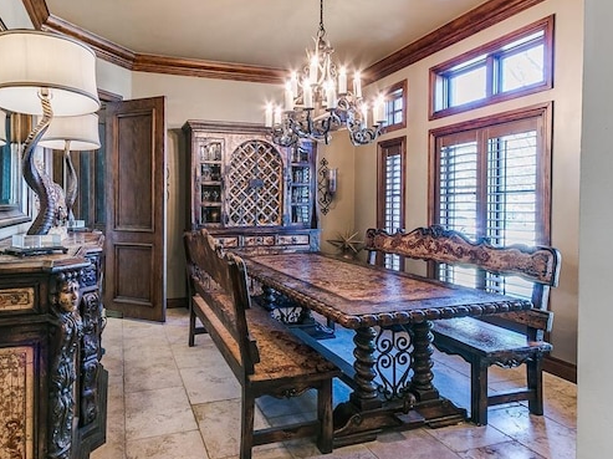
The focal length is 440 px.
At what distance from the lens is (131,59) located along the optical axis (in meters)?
4.81

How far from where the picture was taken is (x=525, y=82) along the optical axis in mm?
3652

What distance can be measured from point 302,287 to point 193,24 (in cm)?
293

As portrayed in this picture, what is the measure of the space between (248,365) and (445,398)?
1.35 metres

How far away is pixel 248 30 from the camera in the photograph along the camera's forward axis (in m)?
4.24

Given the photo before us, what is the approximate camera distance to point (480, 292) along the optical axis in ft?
8.24

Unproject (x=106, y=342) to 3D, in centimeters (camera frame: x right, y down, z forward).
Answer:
(-179, 101, 383)

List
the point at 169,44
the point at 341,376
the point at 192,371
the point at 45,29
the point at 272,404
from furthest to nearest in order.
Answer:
the point at 169,44 > the point at 45,29 > the point at 192,371 > the point at 272,404 > the point at 341,376

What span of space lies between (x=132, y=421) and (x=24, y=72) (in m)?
1.89

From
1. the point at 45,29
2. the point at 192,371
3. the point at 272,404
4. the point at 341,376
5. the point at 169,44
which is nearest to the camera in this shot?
the point at 341,376

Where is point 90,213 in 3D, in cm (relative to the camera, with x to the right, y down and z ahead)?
(-248, -18, 488)

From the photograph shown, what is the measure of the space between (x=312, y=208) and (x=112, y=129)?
8.05ft

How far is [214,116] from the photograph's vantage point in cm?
532

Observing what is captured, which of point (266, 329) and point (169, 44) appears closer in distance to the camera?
point (266, 329)

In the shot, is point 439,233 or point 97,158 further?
point 97,158

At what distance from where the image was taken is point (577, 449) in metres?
0.82

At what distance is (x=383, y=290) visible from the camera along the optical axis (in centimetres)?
251

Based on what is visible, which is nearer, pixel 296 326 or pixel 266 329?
pixel 266 329

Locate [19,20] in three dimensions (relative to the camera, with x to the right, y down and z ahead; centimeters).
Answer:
(-207, -151, 305)

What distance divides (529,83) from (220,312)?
3.00 meters

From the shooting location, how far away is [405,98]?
16.3 feet

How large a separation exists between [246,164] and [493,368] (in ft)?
10.8

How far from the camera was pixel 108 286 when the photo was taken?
4681mm
